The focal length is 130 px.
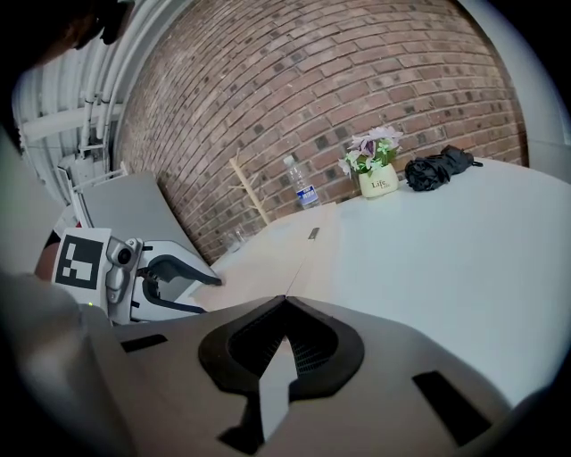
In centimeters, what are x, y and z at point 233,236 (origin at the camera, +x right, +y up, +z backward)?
(-26.5, -3.5, -65.3)

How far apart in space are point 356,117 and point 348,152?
0.128m

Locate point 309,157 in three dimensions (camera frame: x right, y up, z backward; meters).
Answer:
(0.086, 0.270, -0.462)

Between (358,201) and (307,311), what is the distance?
428 mm

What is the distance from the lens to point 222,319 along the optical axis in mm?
61

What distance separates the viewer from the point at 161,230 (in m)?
0.673

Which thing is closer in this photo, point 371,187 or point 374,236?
point 374,236

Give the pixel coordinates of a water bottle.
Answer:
(305,195)

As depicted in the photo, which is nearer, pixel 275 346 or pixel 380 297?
pixel 275 346

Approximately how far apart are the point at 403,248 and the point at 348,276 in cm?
9.4

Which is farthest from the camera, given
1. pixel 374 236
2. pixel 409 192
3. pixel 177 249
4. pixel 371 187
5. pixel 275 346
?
pixel 371 187

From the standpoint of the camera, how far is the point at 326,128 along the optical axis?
1.304 feet

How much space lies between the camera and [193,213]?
791mm

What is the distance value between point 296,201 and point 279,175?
12.8cm

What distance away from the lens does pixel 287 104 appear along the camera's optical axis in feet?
1.275

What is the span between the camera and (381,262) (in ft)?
0.549

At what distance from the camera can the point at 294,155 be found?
0.474 m

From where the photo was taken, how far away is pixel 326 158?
44.7cm
